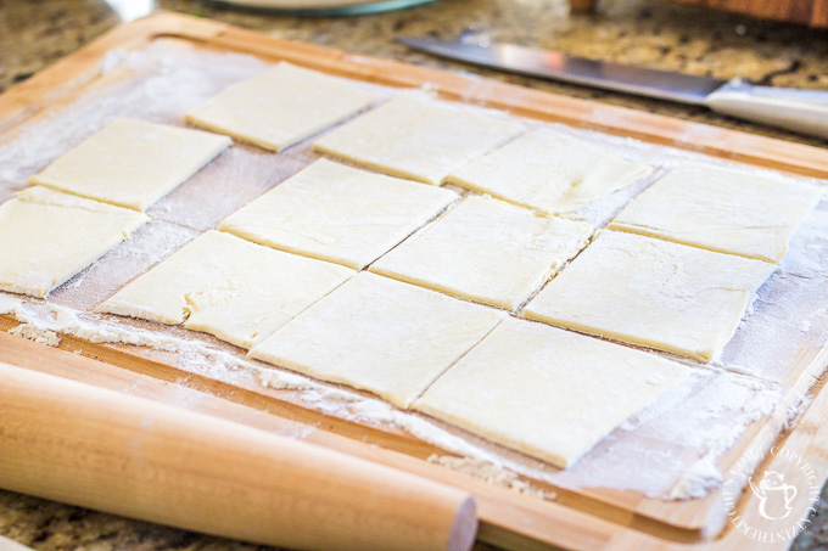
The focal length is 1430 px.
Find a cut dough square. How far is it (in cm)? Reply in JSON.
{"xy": [547, 389], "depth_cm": 60.7}
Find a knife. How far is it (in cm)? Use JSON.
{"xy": [645, 82], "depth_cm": 86.4}
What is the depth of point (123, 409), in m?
0.575
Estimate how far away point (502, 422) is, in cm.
59.2
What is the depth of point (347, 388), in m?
0.621
